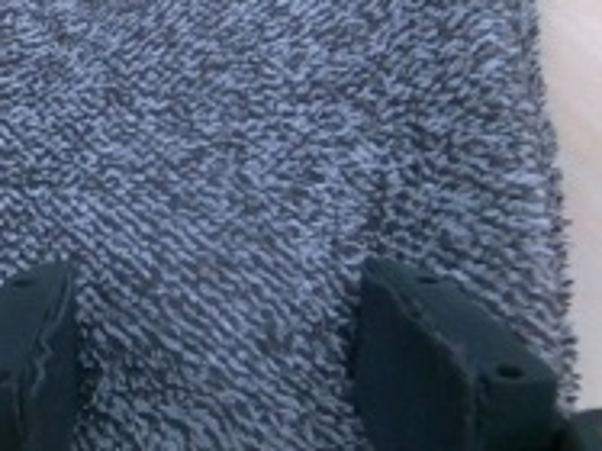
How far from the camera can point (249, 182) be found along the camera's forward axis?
0.115m

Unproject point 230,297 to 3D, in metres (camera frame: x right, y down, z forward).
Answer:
(-0.010, 0.010, 0.100)

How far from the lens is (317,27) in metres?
0.138

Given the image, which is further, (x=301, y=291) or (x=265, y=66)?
(x=265, y=66)

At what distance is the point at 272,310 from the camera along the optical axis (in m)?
0.100

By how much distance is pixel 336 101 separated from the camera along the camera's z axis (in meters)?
0.126

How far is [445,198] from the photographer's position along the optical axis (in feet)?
0.364

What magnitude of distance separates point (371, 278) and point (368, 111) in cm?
3.9

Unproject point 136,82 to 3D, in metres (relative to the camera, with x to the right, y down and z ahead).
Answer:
(-0.031, -0.027, 0.130)

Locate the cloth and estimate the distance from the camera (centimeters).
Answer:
(233,98), 12.8 centimeters

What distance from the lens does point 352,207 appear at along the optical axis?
0.112 meters

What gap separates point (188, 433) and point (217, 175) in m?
0.044

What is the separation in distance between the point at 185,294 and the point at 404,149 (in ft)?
0.141

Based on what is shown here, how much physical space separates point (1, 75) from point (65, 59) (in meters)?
0.013

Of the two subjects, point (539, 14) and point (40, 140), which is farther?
point (539, 14)

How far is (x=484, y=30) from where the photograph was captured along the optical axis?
0.425 ft

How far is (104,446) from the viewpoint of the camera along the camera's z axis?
9.1 centimetres

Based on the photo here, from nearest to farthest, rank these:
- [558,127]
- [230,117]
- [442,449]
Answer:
[442,449]
[230,117]
[558,127]
